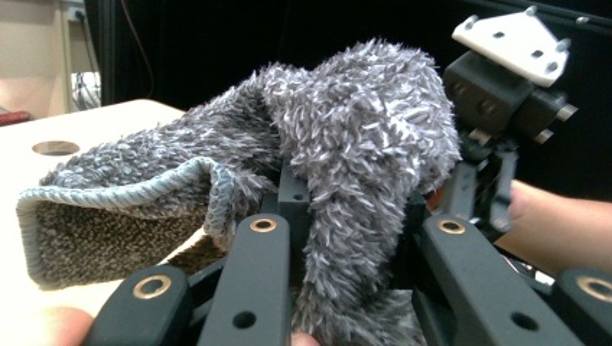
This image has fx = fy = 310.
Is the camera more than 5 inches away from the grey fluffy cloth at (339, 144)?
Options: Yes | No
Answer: No
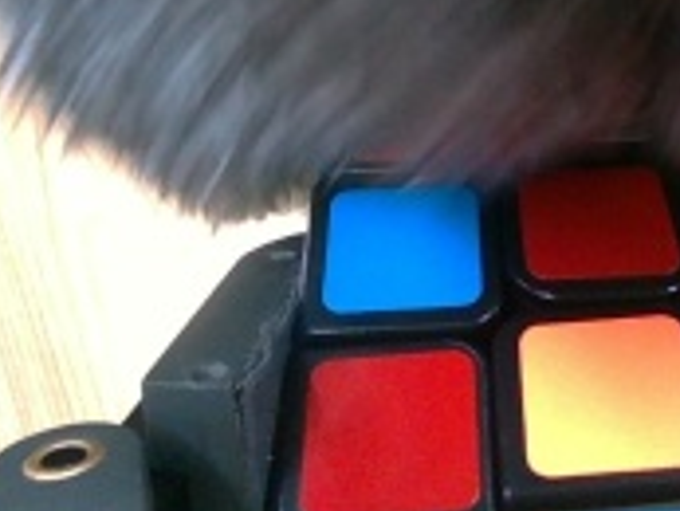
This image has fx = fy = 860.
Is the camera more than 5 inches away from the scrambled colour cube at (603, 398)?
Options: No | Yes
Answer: No
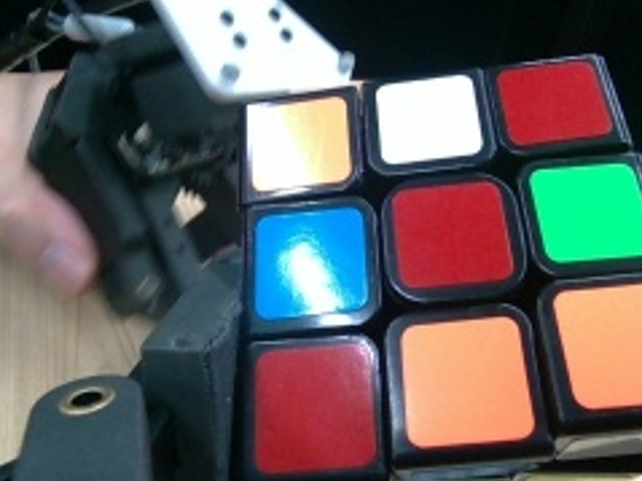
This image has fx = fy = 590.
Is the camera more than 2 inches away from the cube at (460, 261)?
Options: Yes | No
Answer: Yes
